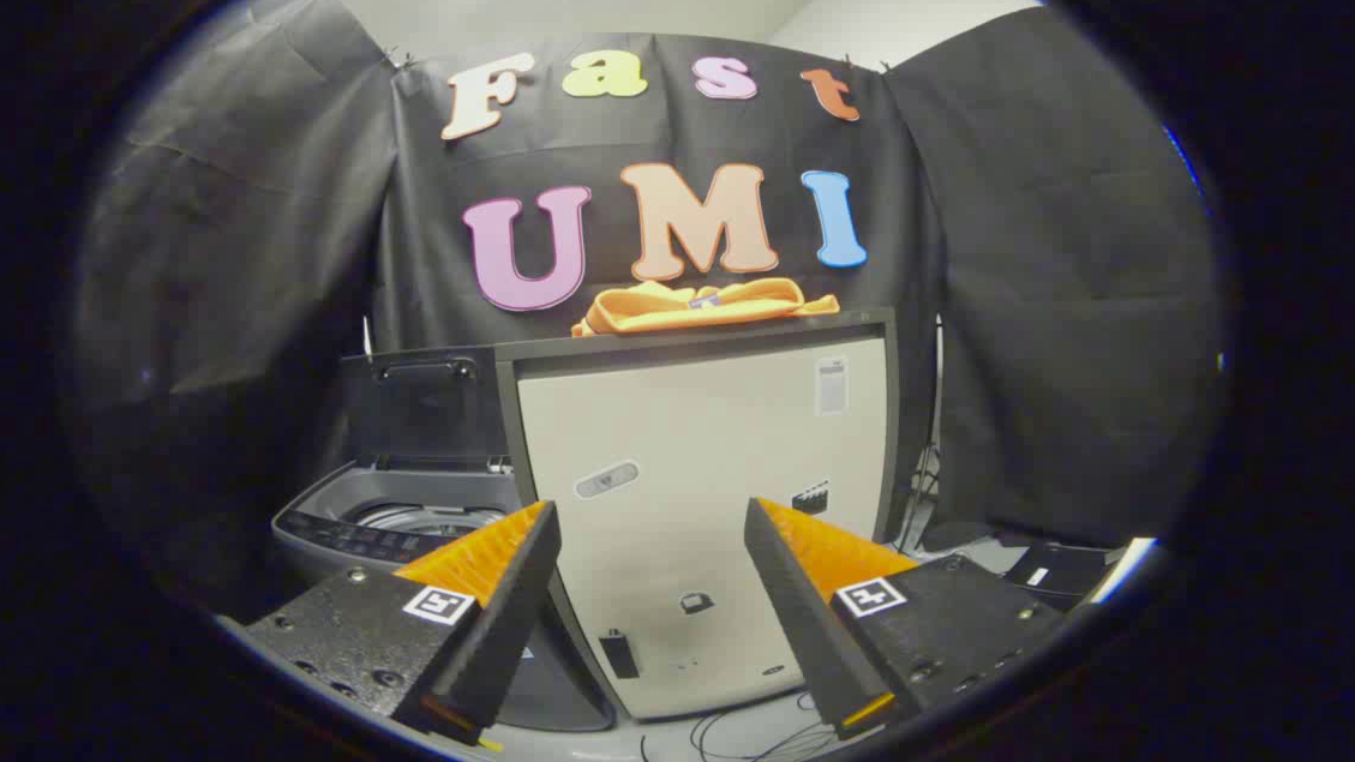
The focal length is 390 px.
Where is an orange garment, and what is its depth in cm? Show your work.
Position in the image: (646, 307)
Opposite edges: (587, 312), (800, 292)
Size in pixels = sqrt((800 - 587)**2 + (312 - 292)**2) = 214 px
True size ~ 18.6 cm
Distance from the camera = focal length * true size / size in pixels = 390 * 18.6 / 214 = 33.9 cm
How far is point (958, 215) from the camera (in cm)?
82.9
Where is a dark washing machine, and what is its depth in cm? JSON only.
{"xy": [423, 487], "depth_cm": 52.2}
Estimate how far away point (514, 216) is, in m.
0.793
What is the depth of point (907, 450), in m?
0.964
